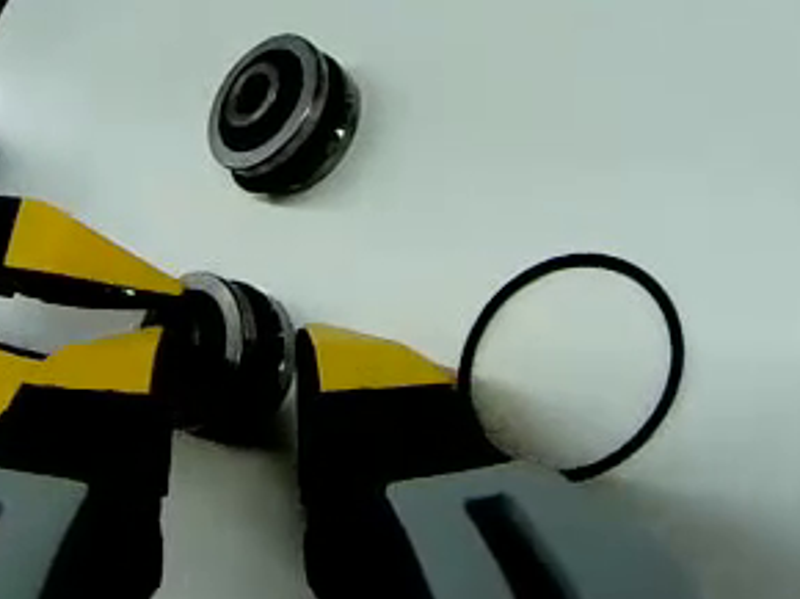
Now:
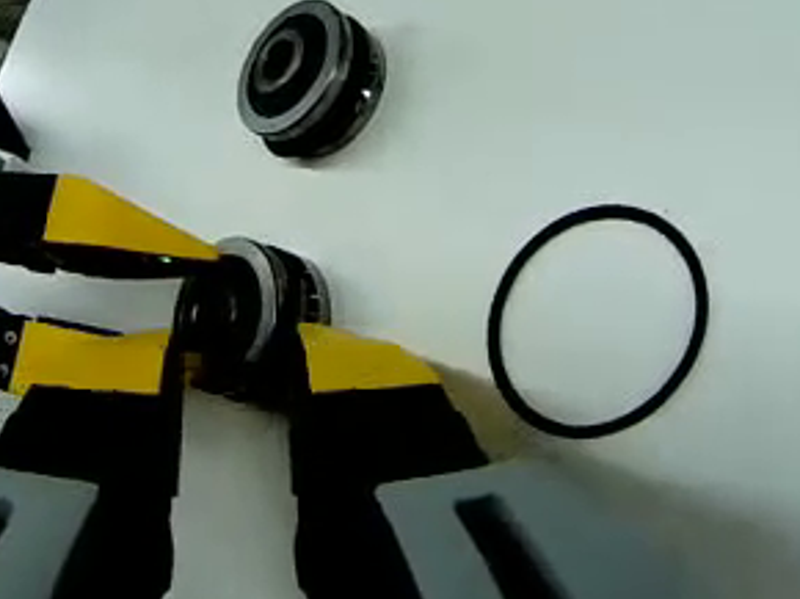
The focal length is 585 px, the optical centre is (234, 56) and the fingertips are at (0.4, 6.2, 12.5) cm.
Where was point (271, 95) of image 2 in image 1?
[244, 129]
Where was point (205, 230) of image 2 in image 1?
[169, 263]
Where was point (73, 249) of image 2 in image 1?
[34, 276]
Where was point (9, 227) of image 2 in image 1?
out of view
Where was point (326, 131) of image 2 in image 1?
[298, 168]
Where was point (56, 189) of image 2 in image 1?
[19, 212]
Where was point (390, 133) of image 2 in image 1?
[362, 172]
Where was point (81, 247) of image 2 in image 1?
[42, 274]
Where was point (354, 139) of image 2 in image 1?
[325, 177]
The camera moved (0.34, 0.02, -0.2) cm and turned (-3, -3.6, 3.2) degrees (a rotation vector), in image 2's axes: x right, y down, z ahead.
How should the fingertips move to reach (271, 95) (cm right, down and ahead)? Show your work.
Same point in image 1: (244, 129)
Lens distortion: small
With the camera's turn undone = (244, 129) rotated by (3, 3.6, -3.2) degrees = (284, 97)
Shift in x = 284 - 271 = 13 px
Pixels from centre = 284 - 234 = 50 px
Depth = (focal length * move right - pixels from centre * move ahead) / shift = (585 * 0.34 - 50 * (-0.2)) / 13 = (198.9 - (-10)) / 13 = 208.9 / 13 = 16.1 cm
Right of the camera = (x - centre x) * depth / focal length = (271 - 234) * 16.1 / 585 = 1.0 cm
Down from the camera = (y - centre y) * depth / focal length = (95 - 56) * 16.1 / 585 = 1.1 cm
From the fingertips = (right, down, depth) - fingertips = (1.0, 1.1, 16.1) - (0.4, 6.2, 12.5) = (0.6, -5.1, 3.6) cm
Between the fingers? no
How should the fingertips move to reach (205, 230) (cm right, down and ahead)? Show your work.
Same point in image 1: (169, 263)
Lens distortion: too large to triangulate
Depth: about 19.0 cm
Right of the camera: about -1.0 cm
Down from the camera: about 5.8 cm
From the fingertips = (right, down, depth) - fingertips = (-1.0, 5.8, 19.0) - (0.4, 6.2, 12.5) = (-1.4, -0.4, 6.5) cm
Between the fingers? no
